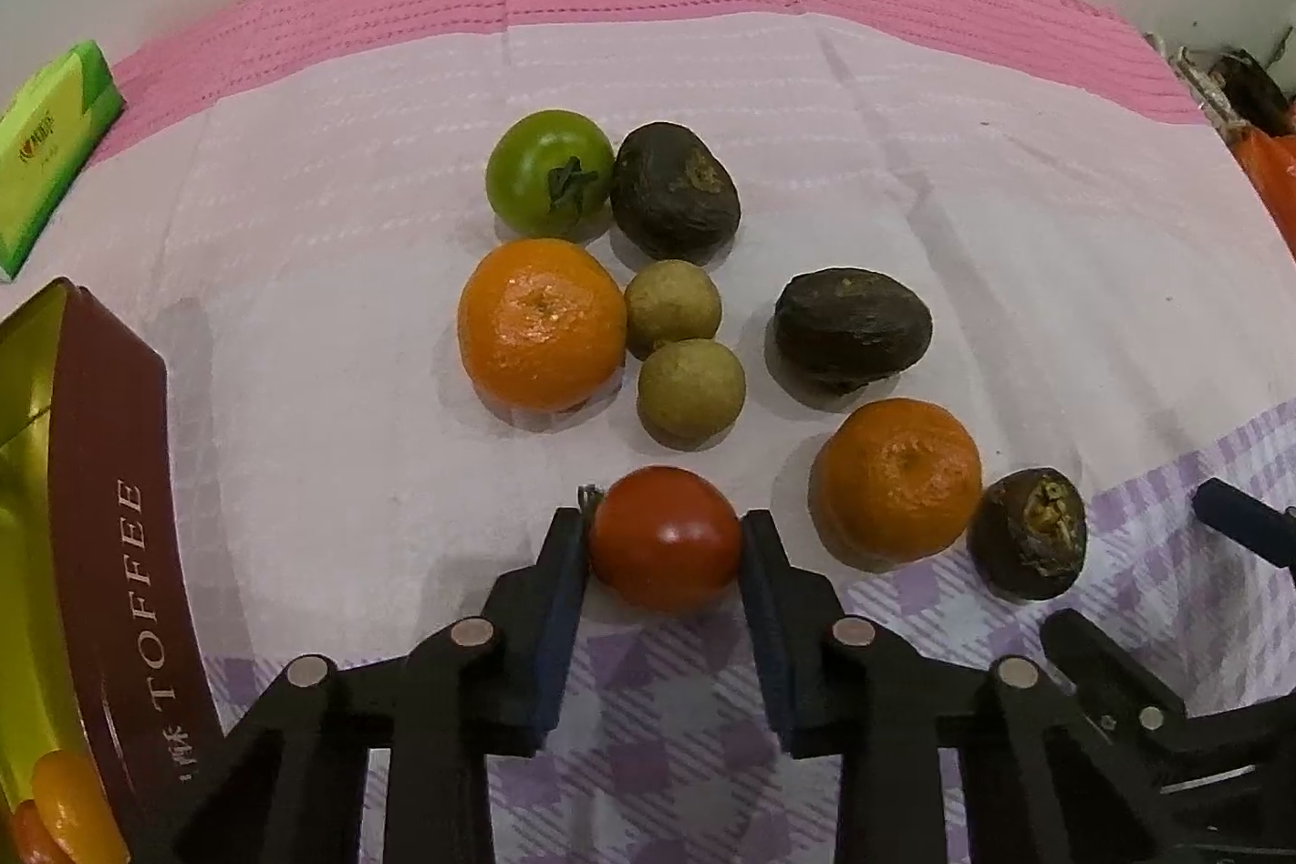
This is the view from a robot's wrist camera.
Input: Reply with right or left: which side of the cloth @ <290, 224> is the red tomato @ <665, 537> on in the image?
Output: right
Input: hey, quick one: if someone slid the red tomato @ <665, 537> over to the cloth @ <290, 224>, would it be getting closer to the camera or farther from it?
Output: farther
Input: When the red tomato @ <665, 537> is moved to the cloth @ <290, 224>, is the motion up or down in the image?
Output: up
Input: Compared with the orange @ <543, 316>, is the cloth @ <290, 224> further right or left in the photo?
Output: left
